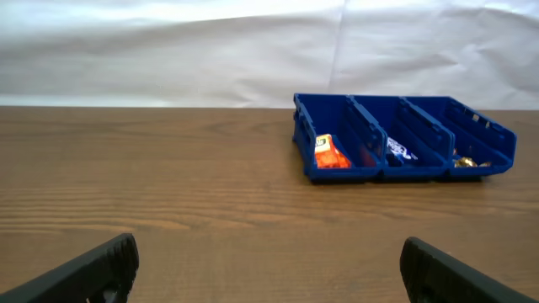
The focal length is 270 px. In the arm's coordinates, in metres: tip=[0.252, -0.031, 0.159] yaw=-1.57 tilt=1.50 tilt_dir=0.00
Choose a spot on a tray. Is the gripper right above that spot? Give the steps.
Tray: pixel (354, 175)
Where the gripper would land: below the image
Offset right in the image ≈ 0.116 m
Offset up in the image ≈ 0.247 m
Image right, in the arm's axes = (cos(yaw), sin(yaw)) = (cos(-1.57), sin(-1.57)) = (0.001, -1.000)
Image up, in the arm's axes = (-sin(yaw), cos(yaw)) = (1.000, 0.001)
Move = offset right × image right + offset up × image up = 0.116 × (0.001, -1.000) + 0.247 × (1.000, 0.001) = (0.247, -0.116) m
Target = tip + move = (0.252, -0.031) + (0.247, -0.116) = (0.499, -0.147) m
Length of the move = √(0.247² + (-0.116)²) = 0.273 m
Lined up (within 0.02 m)? 0.273 ≥ 0.02, so no
